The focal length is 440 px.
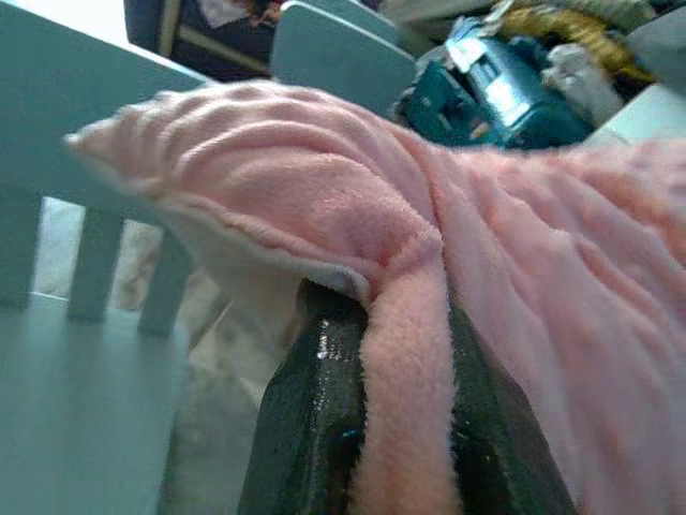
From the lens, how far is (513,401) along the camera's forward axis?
0.202 feet

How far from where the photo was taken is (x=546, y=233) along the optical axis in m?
0.130

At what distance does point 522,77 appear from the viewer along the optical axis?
37.86 inches

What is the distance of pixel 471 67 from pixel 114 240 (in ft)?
3.006

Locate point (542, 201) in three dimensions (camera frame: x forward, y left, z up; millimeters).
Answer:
(153, -70, 21)

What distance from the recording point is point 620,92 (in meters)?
0.915

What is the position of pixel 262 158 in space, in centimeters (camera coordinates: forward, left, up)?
(9.4, 1.8, 2.2)

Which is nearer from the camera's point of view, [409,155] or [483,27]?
[409,155]

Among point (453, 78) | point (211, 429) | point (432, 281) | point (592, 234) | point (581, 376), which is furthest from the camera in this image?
point (453, 78)

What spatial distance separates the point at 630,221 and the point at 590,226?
1.3 centimetres

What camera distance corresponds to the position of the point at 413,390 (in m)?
0.057

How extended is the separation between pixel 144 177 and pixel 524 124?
878 mm

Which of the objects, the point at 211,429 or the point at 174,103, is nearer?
the point at 174,103

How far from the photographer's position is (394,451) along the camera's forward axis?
5.6 centimetres

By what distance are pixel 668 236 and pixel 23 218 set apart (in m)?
0.611

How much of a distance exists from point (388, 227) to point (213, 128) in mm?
65

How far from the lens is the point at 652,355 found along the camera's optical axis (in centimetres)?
11.7

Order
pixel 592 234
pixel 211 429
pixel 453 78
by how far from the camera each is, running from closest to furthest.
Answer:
pixel 592 234 < pixel 211 429 < pixel 453 78

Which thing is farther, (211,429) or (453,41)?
(453,41)

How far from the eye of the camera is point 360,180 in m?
0.082

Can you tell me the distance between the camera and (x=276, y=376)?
0.070 metres

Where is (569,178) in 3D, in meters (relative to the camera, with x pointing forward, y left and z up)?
(0.160, -0.083, 0.031)
